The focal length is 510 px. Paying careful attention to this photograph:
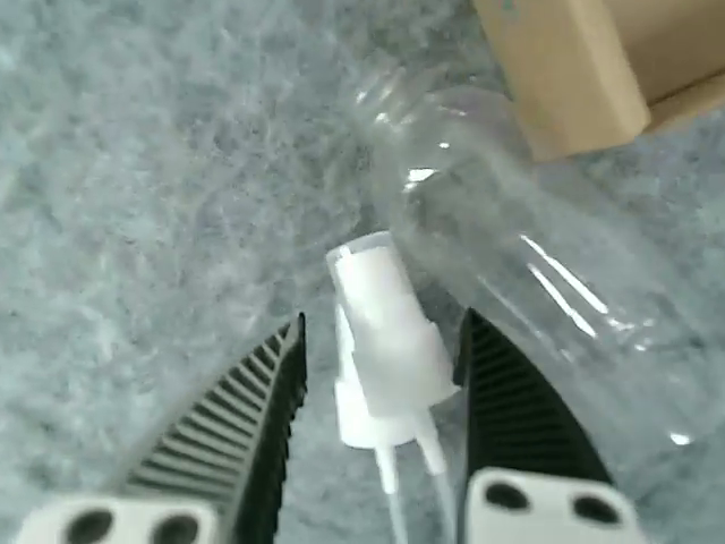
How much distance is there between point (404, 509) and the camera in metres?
0.155

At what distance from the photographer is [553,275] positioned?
5.57 inches

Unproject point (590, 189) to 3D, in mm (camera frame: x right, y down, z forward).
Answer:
(62, -23, 138)

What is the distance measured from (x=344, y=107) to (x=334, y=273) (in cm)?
4.5

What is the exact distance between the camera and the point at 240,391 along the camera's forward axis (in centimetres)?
10.4

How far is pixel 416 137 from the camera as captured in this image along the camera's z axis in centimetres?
13.7

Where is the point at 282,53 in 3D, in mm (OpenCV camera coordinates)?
(-21, -59, 136)

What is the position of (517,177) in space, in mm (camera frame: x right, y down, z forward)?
(42, -26, 138)

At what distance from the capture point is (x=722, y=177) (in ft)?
0.447

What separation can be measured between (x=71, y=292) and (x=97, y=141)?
44mm

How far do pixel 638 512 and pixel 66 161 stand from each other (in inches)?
7.61

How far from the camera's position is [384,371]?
0.125 metres

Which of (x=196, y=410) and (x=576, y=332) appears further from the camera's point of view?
(x=576, y=332)

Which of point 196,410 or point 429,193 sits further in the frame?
point 429,193

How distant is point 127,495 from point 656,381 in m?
0.137

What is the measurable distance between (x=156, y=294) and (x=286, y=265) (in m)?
0.039

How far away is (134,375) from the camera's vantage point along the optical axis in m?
0.152

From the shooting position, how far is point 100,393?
0.503 ft

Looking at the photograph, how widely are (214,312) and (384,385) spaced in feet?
0.182

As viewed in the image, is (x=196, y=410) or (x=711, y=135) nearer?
(x=196, y=410)

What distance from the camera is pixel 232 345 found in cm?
14.9
